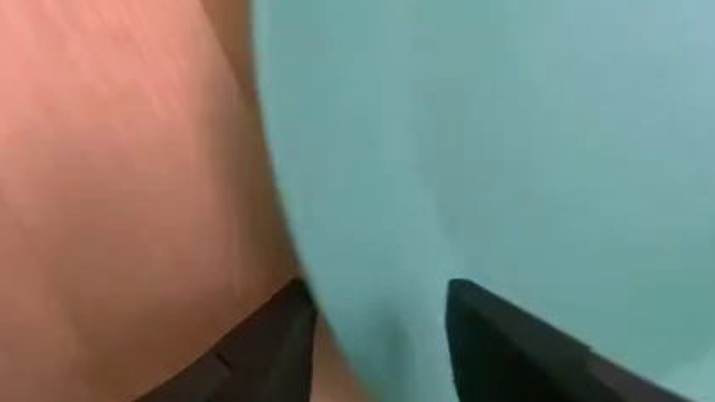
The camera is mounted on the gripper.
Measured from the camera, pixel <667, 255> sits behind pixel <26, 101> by 5.8 cm.
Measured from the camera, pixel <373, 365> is 10.0 cm away.
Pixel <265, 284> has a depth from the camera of 10.6 cm.
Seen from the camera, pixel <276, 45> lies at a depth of 9.2 cm.
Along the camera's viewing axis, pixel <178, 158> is 9.9 cm out.
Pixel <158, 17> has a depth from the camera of 9.9 cm.
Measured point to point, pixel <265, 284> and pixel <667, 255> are 10.6 cm apart.
